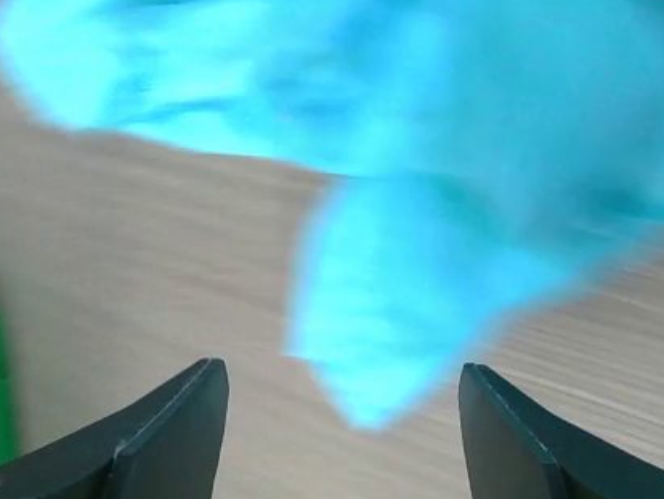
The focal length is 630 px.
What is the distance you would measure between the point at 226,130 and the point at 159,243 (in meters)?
0.07

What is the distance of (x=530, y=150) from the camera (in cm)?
18.3

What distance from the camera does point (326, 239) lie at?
0.757 feet

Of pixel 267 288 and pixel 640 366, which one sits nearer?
pixel 640 366

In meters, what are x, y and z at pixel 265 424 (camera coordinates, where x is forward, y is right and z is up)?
(0.283, -0.030, -0.080)

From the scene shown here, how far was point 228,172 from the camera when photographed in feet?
0.85

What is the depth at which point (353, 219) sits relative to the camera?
8.68 inches

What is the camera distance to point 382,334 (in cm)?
22.4

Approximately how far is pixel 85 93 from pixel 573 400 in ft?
0.76

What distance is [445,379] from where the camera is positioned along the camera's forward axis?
22.8 centimetres

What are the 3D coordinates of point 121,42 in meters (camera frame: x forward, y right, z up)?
(0.260, -0.084, 0.082)

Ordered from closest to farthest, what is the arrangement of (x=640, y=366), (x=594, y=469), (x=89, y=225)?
(x=594, y=469)
(x=640, y=366)
(x=89, y=225)

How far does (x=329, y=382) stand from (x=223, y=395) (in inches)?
4.57

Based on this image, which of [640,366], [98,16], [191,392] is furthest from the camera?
[98,16]

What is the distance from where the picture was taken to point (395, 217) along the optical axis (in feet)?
0.69

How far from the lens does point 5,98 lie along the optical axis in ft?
1.06

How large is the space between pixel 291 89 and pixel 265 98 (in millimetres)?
12

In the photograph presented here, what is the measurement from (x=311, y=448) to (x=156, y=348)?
9.5 cm

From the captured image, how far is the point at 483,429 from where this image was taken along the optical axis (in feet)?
0.39

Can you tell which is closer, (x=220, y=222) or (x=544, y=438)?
(x=544, y=438)

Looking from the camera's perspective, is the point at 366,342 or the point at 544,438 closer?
the point at 544,438

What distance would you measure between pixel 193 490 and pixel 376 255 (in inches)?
4.60

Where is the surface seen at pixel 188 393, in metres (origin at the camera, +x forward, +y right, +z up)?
(0.115, -0.027, -0.027)
